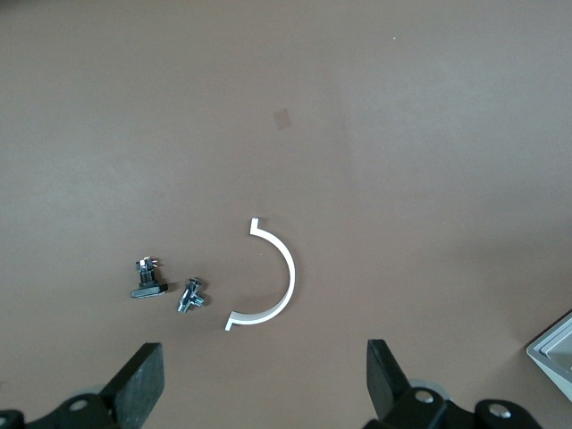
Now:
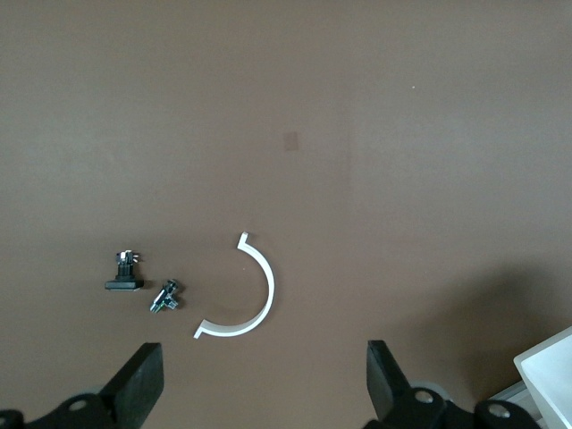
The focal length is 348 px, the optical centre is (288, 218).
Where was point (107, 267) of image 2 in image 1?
[130, 277]
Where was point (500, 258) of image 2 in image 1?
[519, 194]
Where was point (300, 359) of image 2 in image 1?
[334, 334]
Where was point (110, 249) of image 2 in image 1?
[129, 259]
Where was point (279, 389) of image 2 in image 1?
[319, 367]
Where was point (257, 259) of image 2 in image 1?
[272, 242]
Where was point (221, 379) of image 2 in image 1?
[260, 367]
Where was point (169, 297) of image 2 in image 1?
[194, 295]
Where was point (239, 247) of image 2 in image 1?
[252, 233]
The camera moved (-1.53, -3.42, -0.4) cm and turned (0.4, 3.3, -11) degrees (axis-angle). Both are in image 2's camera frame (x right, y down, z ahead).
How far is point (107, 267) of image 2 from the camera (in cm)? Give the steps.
In image 1: (130, 277)
Lens distortion: small
With the camera's turn undone = (130, 277) rotated by (-0.4, -3.3, 11) degrees = (96, 247)
Shift in y = 247 - 267 = -20 px
Pixels from centre = 247 - 218 = 29 px
Depth = (focal length * move down - pixels from centre * move ahead) / shift = (348 * (-3.42) - 29 * (-0.4)) / (-20) = (-1190.16 - (-11.6)) / (-20) = -1178.56 / (-20) = 58.9 cm
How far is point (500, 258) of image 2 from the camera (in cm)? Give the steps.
In image 1: (519, 194)
Lens distortion: small
With the camera's turn undone = (519, 194) rotated by (-0.4, -3.3, 11) degrees = (491, 238)
Shift in y = 238 - 258 = -20 px
Pixels from centre = 238 - 218 = 20 px
Depth = (focal length * move down - pixels from centre * move ahead) / shift = (348 * (-3.42) - 20 * (-0.4)) / (-20) = (-1190.16 - (-8)) / (-20) = -1182.16 / (-20) = 59.1 cm
